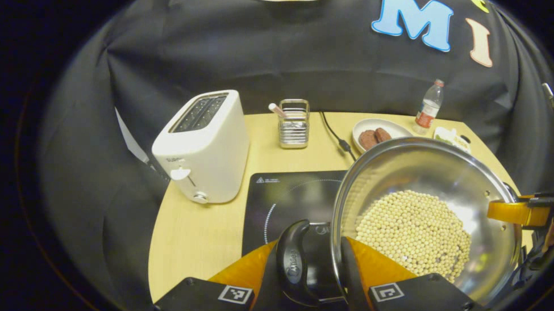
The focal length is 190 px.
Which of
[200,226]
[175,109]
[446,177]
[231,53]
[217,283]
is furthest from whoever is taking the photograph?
[175,109]

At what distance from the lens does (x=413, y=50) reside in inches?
12.59

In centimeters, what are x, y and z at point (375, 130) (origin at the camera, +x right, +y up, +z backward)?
(23.7, 7.3, -39.2)

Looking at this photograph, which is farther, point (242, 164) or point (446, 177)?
point (242, 164)

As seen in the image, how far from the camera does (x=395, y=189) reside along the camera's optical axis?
207 millimetres

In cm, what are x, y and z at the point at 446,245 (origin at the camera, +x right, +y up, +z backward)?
(21.5, -13.6, -12.7)

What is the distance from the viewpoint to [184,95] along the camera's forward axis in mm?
509

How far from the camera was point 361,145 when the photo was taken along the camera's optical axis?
1.215 ft

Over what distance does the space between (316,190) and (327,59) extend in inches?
15.58

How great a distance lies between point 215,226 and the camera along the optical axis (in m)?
0.285

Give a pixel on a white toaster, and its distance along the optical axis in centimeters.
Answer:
(203,145), 21.9 centimeters

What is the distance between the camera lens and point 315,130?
458mm

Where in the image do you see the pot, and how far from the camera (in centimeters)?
(428, 215), 17.0 centimeters

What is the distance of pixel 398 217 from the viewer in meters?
0.180

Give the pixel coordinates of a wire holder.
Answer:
(293, 124)

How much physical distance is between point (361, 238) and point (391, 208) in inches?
2.56

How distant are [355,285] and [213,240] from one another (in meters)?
0.263

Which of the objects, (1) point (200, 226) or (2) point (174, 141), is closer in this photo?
(2) point (174, 141)

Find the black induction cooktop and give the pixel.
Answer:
(291,204)

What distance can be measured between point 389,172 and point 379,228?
0.273ft

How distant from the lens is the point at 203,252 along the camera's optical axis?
0.811ft
